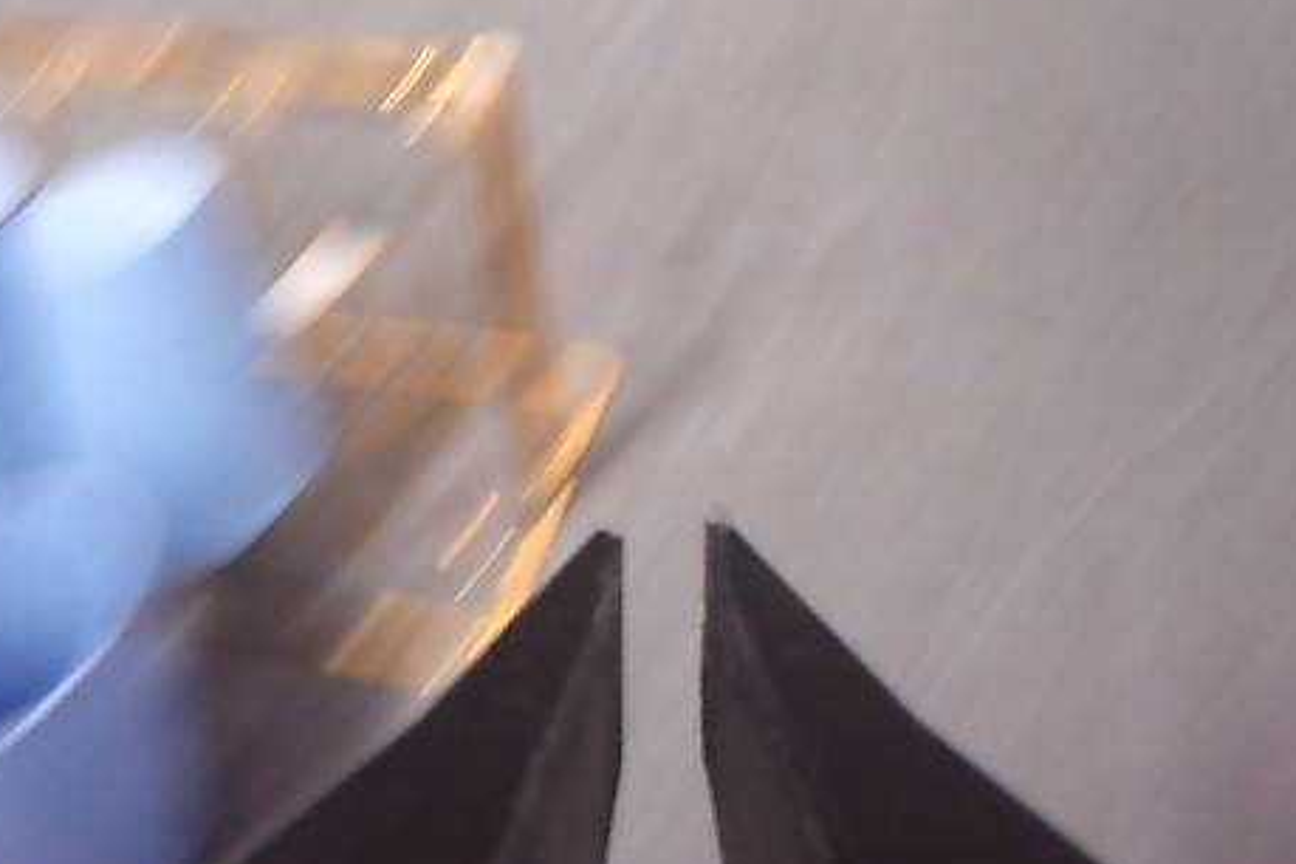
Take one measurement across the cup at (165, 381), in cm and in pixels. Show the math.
Actual size ≈ 13.5 cm
Edges: (82, 161), (232, 555)
Size in the image = √((232 − 82)² + (555 − 161)²) = 422 px
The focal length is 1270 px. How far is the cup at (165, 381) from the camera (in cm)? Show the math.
Depth = focal length × actual size ÷ size in the image = 1270 × 13.5 ÷ 422 = 40.6 cm
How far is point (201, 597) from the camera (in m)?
0.45
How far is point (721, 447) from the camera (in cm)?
48.1
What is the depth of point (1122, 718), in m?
0.38
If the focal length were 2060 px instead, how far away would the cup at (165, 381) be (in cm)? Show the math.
Depth = focal length × actual size ÷ size in the image = 2060 × 13.5 ÷ 422 = 65.9 cm
